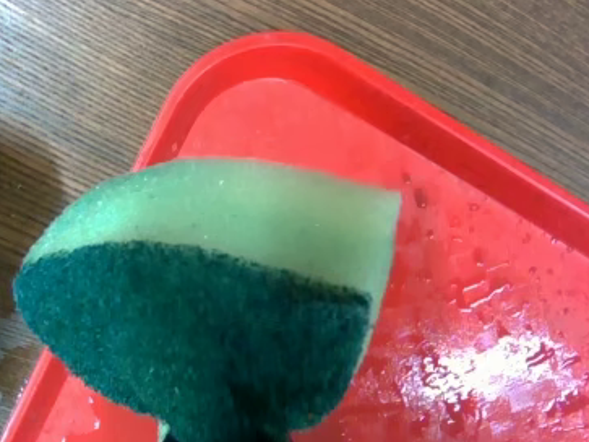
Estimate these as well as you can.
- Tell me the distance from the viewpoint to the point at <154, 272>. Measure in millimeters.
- 73 millimeters
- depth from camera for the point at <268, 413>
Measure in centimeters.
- 7.7 centimeters
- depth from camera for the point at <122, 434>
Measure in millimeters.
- 214 millimeters
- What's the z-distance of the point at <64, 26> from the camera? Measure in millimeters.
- 190 millimeters
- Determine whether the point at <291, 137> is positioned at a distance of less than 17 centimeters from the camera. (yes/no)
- no
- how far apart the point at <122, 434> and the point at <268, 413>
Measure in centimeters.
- 16.6 centimeters
